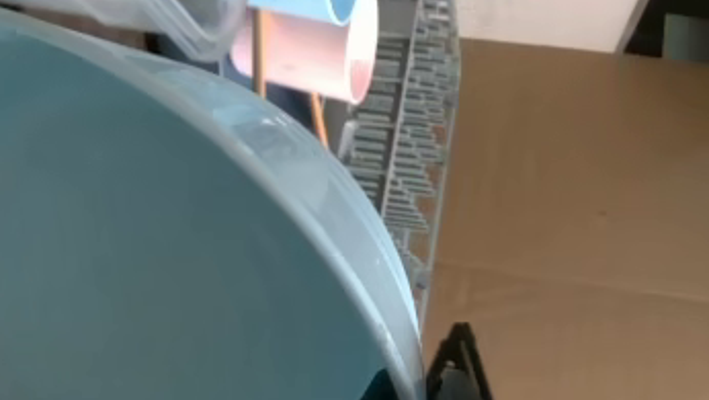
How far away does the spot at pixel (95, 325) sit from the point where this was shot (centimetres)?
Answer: 13.4cm
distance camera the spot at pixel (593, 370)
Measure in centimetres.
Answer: 99.1cm
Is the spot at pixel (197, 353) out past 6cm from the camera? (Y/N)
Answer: Y
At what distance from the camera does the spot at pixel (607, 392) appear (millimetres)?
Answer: 981mm
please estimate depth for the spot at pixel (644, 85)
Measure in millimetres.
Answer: 1047mm
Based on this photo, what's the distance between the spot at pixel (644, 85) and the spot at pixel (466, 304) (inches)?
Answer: 18.2in
